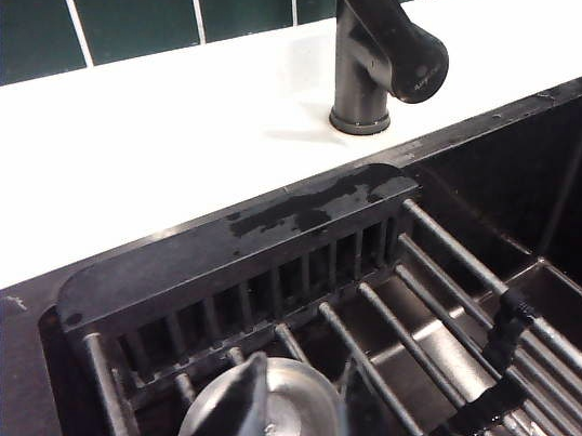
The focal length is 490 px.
the faucet forward separation from the gripper tips along the approach axis ... 228 mm.
lateral and vertical end effector move to the dark drying rack at 572,398 ... 118 mm right, 139 mm down.
jaw tips to the dark drying rack at 572,398 forward along the approach axis ... 100 mm.
offset from gripper axis to the faucet ... 26 mm right, 0 mm up.
